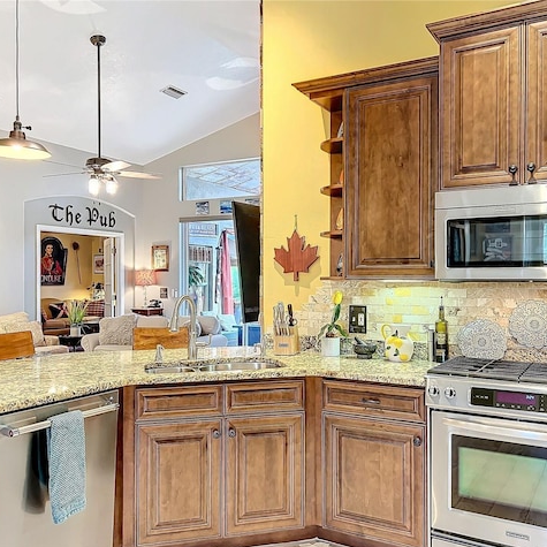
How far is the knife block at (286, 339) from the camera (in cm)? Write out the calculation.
Edge pixels: (289, 326), (289, 355)
True size ≈ 17.9 cm
Size in the image = 355 − 326 = 29 px
Focal length ≈ 530 px
Depth = focal length × true size ÷ size in the image = 530 × 17.9 ÷ 29 = 327.1 cm
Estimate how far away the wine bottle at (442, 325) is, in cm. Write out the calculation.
Edge pixels: (441, 296), (441, 362)
True size ≈ 37.9 cm
Size in the image = 362 − 296 = 66 px
Depth = focal length × true size ÷ size in the image = 530 × 37.9 ÷ 66 = 304.3 cm
